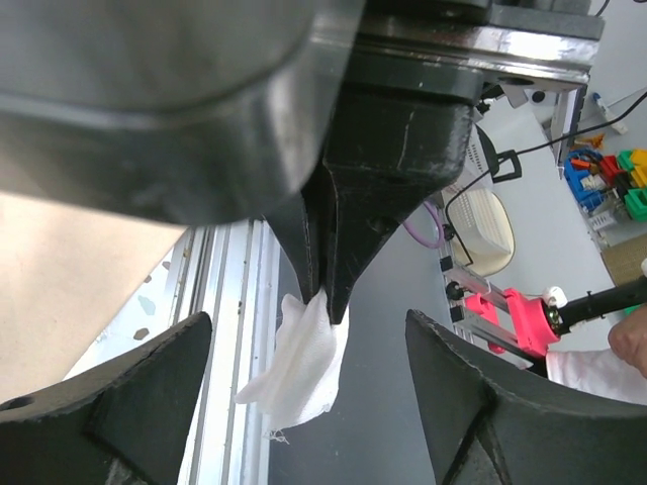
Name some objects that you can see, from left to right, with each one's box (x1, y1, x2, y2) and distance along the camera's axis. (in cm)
1. white plastic basket: [449, 188, 513, 256]; 118.2 cm
2. red plastic toy: [600, 156, 626, 186]; 227.5 cm

